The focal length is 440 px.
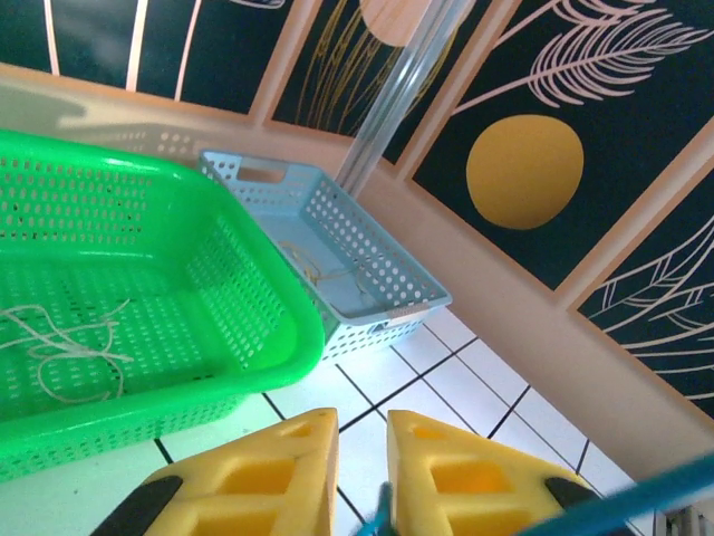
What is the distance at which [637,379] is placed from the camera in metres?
0.620

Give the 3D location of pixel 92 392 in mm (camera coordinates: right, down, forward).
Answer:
(-184, 85, 306)

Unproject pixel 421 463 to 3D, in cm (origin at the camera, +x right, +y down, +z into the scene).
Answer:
(1.0, 3.0, 6.8)

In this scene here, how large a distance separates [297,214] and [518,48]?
42.0 cm

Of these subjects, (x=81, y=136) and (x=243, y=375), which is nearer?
(x=243, y=375)

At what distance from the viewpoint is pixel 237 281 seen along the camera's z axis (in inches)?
15.48

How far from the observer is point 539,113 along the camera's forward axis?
0.659m

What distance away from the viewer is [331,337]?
0.398 meters

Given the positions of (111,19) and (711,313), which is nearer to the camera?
(111,19)

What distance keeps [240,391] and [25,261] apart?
0.800 feet

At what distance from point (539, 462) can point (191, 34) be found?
541 millimetres

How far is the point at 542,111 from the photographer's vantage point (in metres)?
0.656

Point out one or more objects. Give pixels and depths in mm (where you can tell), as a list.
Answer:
- blue basket (379,285): 598 mm
- tan cable (312,274)
- blue strand (385,516)

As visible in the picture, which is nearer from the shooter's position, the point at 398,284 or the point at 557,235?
the point at 398,284

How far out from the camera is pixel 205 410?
0.294 metres

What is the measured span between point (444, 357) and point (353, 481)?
0.849ft

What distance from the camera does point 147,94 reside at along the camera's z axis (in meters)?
0.488

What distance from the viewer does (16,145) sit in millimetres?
329
